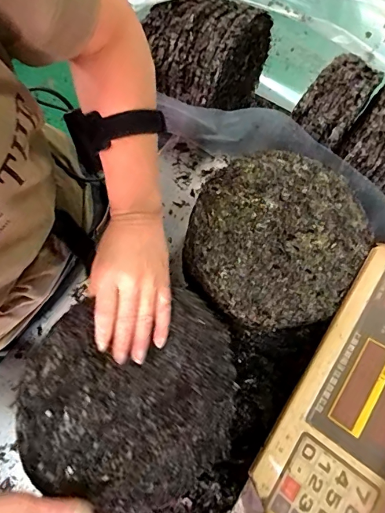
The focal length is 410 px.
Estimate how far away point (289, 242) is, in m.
0.448
